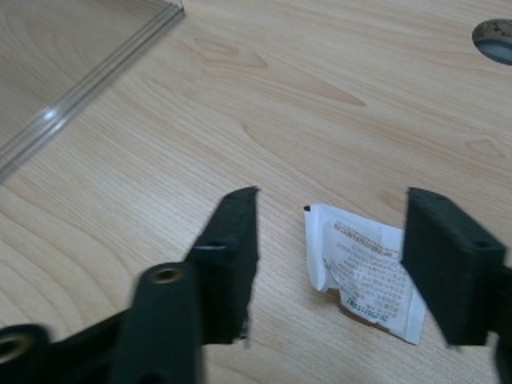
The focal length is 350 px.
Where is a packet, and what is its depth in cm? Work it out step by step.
Position in the image: (364, 271)
Opposite edges: (344, 308), (387, 225)
Span in pixels = sqrt((387 - 344)^2 + (308 - 225)^2) = 93 px
Physical span ≈ 4.7 cm
Depth = focal length * physical span / span in pixels = 350 * 4.7 / 93 = 17.7 cm
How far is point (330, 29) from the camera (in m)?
0.26
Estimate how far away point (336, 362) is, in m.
0.15
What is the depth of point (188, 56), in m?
0.24
